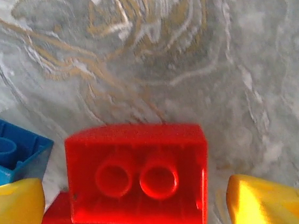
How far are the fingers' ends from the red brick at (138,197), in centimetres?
0.6
